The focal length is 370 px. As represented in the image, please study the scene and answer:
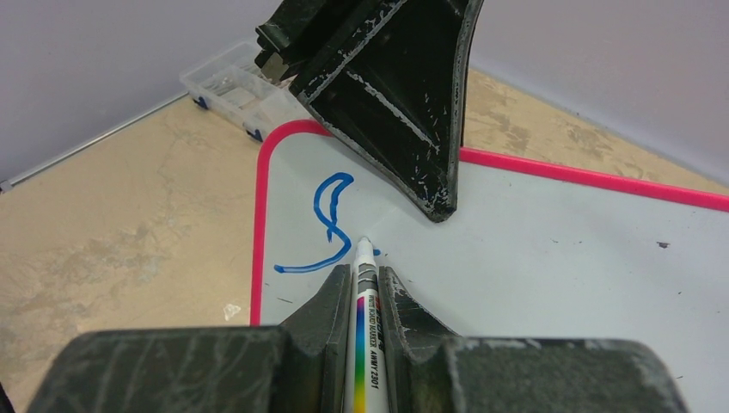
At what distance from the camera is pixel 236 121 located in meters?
0.52

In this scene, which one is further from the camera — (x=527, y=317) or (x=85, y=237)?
(x=85, y=237)

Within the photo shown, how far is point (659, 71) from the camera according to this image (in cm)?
47.6

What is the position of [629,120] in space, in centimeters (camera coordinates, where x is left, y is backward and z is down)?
(-37.3, -53.2, -13.3)

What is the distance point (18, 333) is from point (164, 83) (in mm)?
406

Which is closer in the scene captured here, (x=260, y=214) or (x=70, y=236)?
(x=260, y=214)

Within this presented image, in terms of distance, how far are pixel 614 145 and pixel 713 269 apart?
17.02 inches

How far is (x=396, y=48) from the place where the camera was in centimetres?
13.0

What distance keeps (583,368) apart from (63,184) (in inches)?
23.49

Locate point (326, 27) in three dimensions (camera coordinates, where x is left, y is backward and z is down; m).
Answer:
(0.015, -0.122, -0.061)

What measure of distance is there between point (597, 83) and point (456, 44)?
0.52m

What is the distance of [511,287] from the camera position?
170mm

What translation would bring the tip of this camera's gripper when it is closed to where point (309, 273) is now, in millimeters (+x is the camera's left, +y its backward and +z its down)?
(28, -36, 4)

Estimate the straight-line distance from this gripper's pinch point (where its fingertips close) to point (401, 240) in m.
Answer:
0.03

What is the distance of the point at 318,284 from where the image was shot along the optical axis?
186mm

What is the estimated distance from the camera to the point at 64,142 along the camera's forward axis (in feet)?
1.75

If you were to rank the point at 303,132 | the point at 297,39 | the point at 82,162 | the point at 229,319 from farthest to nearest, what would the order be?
1. the point at 82,162
2. the point at 229,319
3. the point at 303,132
4. the point at 297,39

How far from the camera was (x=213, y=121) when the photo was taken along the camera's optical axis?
0.54 m

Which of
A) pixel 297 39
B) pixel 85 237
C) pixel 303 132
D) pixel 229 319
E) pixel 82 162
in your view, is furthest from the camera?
pixel 82 162

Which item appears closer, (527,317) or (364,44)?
(364,44)

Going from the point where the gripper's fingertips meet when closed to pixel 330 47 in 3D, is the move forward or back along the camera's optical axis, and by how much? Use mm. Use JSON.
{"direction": "back", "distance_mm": 23}

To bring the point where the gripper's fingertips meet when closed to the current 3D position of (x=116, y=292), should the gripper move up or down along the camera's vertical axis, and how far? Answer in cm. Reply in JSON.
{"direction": "down", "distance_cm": 5.6}

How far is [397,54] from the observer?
0.430ft

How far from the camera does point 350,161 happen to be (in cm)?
16.5

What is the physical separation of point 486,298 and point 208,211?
1.200ft

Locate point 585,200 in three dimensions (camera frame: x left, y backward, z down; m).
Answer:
(-0.088, -0.152, -0.005)

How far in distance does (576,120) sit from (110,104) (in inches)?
27.40
